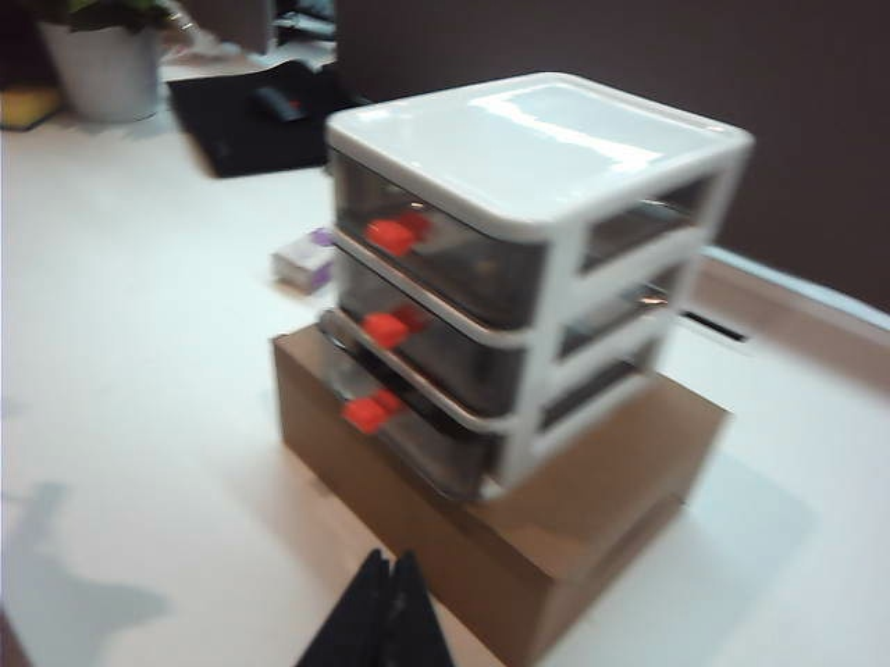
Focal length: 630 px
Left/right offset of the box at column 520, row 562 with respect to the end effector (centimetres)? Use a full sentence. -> In the left-right direction, the box at column 520, row 562 is displaced from the claw by 3.7 cm right.
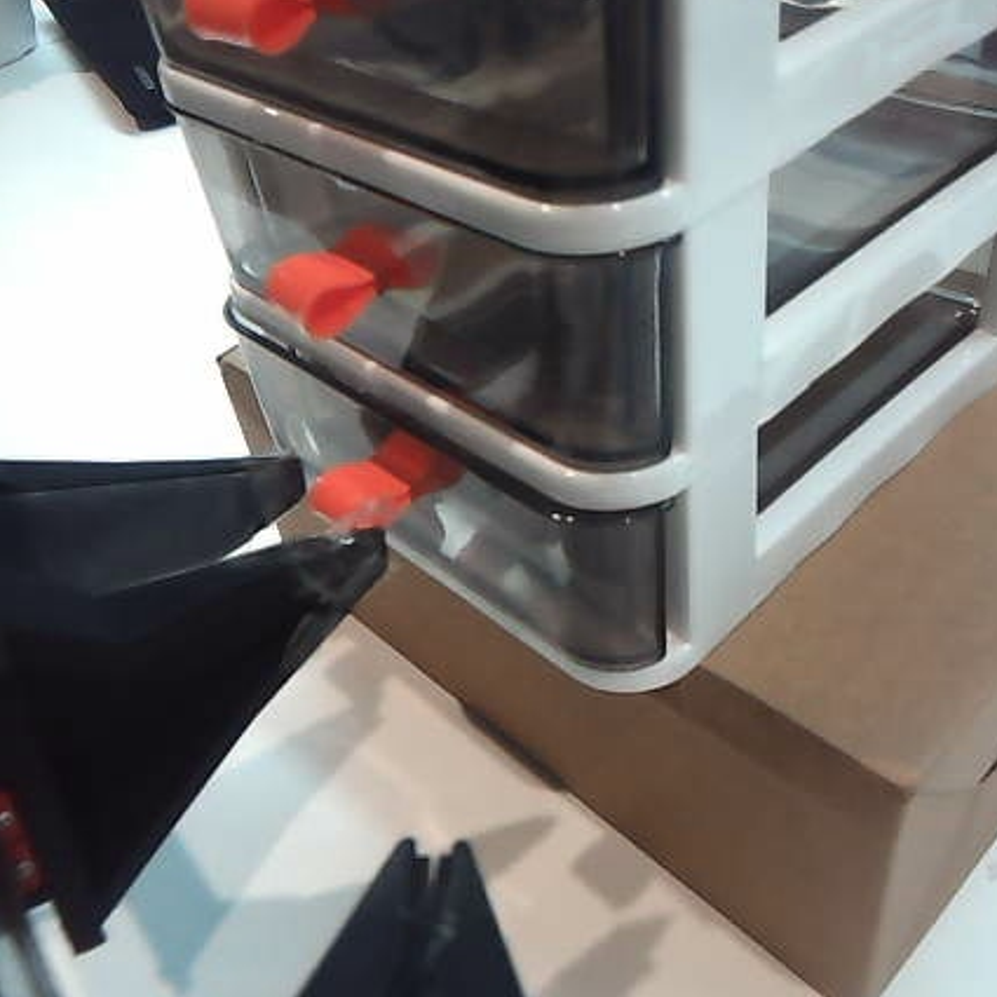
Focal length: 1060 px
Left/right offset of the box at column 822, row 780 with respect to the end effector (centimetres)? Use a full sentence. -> In the left-right direction, the box at column 822, row 780 is displaced from the claw by 6.2 cm right.
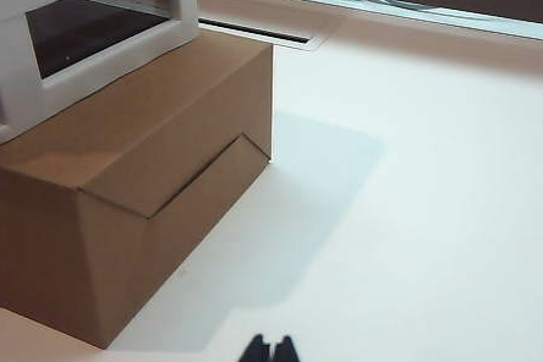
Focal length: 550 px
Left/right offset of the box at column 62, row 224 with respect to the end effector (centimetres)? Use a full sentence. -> In the left-right direction, the box at column 62, row 224 is displaced from the claw by 9.7 cm left.
